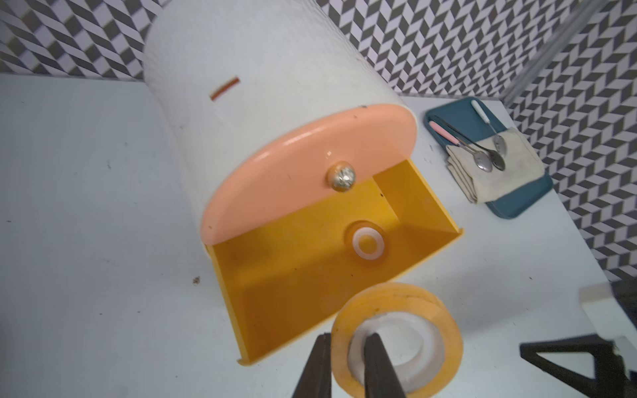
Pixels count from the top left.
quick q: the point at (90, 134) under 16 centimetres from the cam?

no

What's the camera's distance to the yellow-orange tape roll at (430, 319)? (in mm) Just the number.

84

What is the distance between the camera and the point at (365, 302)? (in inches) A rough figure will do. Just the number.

3

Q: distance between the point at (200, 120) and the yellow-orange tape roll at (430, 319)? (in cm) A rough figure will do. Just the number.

17

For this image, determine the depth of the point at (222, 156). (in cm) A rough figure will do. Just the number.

14

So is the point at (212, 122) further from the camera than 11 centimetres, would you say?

yes

